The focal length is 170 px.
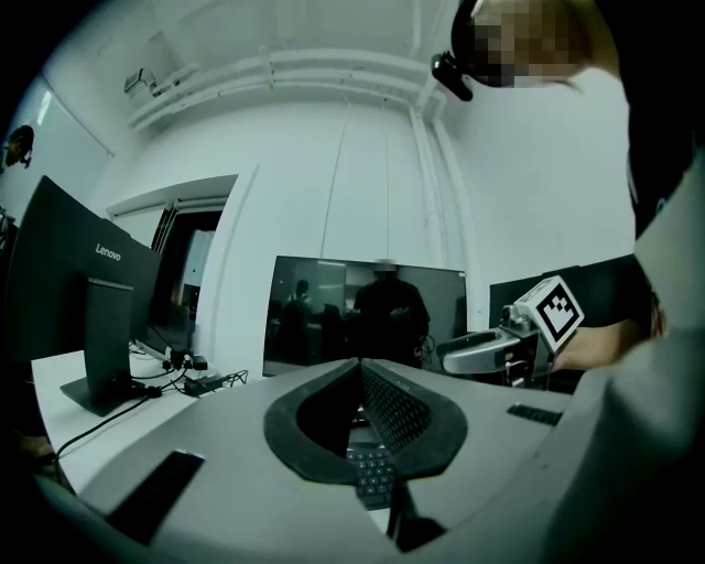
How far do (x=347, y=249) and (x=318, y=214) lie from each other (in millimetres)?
234

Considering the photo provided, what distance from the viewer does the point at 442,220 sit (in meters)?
0.730

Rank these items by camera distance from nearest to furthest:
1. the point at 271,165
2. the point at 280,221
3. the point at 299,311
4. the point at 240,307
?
the point at 299,311
the point at 240,307
the point at 280,221
the point at 271,165

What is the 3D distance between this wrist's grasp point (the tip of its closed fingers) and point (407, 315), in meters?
0.385

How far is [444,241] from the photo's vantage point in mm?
712

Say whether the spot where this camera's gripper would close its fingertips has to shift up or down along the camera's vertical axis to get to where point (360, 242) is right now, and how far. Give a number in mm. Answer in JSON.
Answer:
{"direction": "up", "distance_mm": 223}

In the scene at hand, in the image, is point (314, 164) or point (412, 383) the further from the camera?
point (314, 164)

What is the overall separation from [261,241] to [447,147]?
1362 millimetres

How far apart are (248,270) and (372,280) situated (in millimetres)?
574

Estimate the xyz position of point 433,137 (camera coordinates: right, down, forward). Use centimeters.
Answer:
(62.4, -114.6, 102.2)

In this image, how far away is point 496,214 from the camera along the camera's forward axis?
789 millimetres

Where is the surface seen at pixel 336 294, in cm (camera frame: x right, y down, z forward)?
(-5.5, 4.4, 46.8)

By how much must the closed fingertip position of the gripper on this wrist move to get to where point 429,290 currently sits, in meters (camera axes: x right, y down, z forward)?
(0.216, -0.020, 0.373)

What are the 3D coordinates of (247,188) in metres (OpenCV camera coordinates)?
(-0.595, -0.496, 0.751)

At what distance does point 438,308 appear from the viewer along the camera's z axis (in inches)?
18.59

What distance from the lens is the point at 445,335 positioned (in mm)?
456

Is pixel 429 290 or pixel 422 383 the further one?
pixel 429 290

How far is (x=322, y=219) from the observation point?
769 mm

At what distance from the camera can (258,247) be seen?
2.320ft

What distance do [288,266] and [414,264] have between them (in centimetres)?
56.2

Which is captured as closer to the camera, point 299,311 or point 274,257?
point 299,311

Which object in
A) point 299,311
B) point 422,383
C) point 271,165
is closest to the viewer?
point 422,383

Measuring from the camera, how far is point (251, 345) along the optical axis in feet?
1.998

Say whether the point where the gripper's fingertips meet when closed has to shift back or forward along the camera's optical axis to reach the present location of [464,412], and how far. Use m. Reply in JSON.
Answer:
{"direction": "back", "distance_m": 0.070}

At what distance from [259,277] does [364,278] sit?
1.618 ft

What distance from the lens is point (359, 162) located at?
34.46 inches

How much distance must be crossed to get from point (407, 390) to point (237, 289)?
810 millimetres
